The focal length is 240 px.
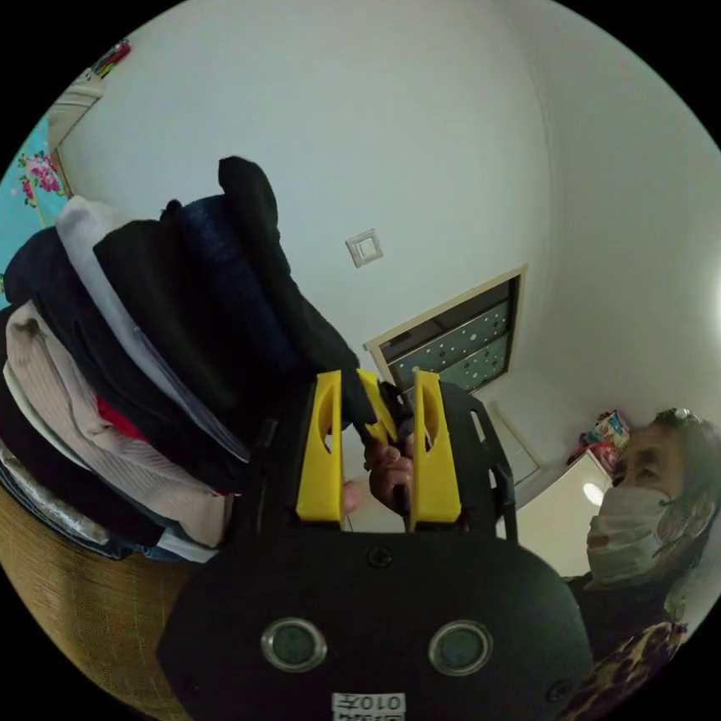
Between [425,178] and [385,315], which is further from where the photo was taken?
[385,315]

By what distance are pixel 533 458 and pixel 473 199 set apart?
2.845 meters

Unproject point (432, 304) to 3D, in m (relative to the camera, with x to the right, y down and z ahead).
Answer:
(0.550, -0.435, 1.743)

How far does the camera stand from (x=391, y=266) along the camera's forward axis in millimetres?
1453

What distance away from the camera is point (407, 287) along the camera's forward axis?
1588 millimetres

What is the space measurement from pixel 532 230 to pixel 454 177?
959mm

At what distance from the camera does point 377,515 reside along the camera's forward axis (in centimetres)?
267.5

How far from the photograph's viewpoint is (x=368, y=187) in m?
1.101

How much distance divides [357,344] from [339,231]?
0.827 metres

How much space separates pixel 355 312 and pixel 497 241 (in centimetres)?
125.6

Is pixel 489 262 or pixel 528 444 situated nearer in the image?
pixel 489 262

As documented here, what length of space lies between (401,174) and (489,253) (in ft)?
3.084

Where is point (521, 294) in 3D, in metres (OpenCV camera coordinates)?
(1.584, -0.678, 1.955)

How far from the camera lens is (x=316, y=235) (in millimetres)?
1199

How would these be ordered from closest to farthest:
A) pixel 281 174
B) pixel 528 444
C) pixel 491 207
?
pixel 281 174
pixel 491 207
pixel 528 444

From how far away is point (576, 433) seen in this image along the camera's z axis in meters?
2.121

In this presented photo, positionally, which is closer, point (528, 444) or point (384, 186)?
point (384, 186)

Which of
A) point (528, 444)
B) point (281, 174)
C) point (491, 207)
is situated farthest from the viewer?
point (528, 444)

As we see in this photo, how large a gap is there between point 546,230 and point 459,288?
110.5 centimetres

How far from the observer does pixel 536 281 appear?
1.897 m

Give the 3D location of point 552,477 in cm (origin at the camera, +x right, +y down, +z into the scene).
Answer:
(231.6, 137.4, 202.8)

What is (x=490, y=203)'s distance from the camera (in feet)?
4.292

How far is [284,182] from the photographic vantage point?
96.8cm
